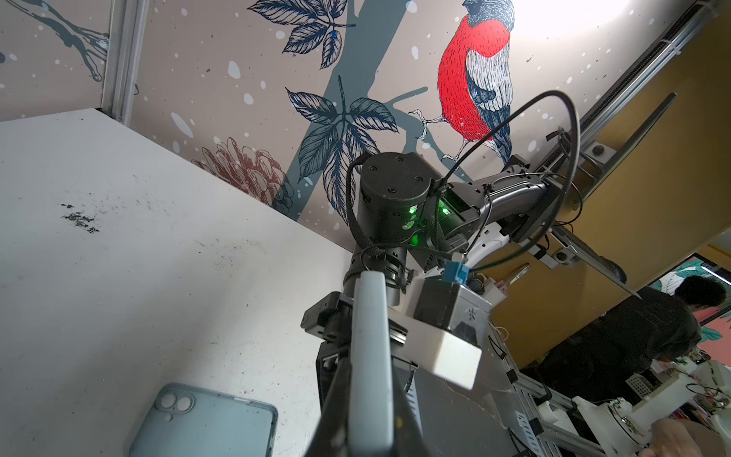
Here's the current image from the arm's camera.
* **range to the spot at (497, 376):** 0.73 meters
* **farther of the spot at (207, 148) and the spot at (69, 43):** The spot at (207, 148)
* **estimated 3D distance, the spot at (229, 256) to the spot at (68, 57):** 0.48 meters
